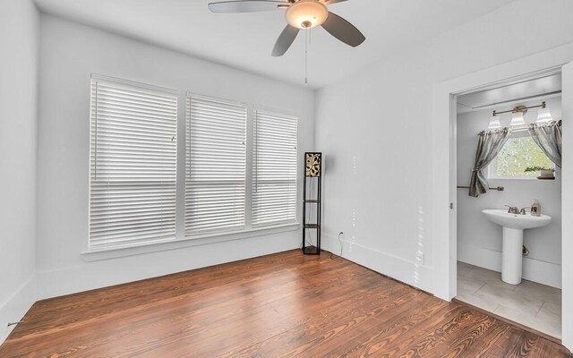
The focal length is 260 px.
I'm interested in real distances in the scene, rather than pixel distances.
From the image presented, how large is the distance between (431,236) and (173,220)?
2939mm

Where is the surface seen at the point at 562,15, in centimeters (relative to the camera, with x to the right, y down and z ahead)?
(208, -123, 194)

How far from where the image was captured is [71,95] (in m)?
2.55

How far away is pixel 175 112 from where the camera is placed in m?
3.12

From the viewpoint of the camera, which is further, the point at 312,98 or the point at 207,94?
the point at 312,98

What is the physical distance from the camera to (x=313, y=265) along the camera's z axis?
3.51 m

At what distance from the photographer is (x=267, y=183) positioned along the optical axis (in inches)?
154

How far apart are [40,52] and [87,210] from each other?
1.56 meters

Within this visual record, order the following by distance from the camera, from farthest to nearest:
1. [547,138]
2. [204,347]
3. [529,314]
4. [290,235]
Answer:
1. [290,235]
2. [547,138]
3. [529,314]
4. [204,347]

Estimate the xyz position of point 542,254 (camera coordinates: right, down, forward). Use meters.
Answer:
(2.96, 0.88, 2.98)

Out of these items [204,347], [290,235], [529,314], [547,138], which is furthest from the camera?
[290,235]

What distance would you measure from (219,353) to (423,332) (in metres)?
1.57

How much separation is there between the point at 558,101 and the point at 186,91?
4.31 meters

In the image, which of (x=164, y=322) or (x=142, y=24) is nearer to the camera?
(x=164, y=322)

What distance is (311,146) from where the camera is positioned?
4.38 metres

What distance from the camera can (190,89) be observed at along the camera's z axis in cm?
322

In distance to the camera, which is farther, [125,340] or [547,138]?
[547,138]

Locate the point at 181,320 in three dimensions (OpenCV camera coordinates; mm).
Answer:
(-882, 1190, 2160)

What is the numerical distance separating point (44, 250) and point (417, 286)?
381 cm

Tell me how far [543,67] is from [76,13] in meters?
4.06

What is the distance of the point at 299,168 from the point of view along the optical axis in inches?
167

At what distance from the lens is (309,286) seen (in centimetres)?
285

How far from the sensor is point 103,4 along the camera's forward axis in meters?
2.29
